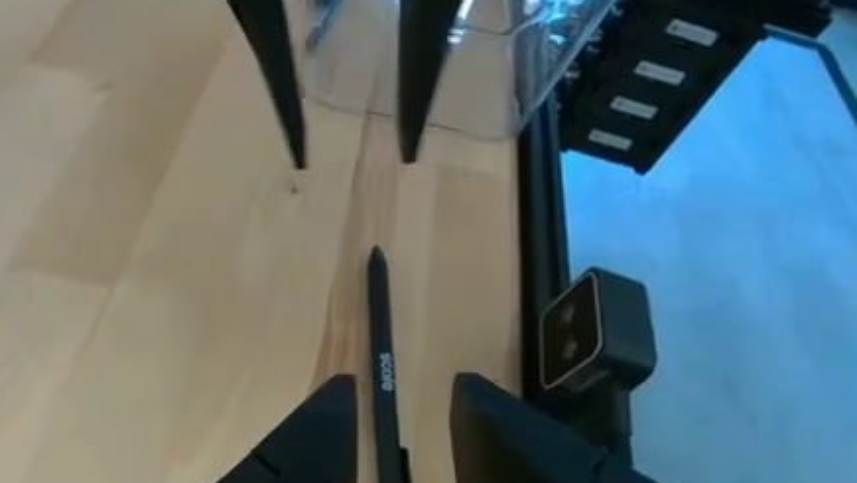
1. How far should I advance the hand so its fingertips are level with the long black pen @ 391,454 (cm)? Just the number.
12.9
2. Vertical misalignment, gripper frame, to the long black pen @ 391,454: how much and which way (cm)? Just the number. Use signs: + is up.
-9.3
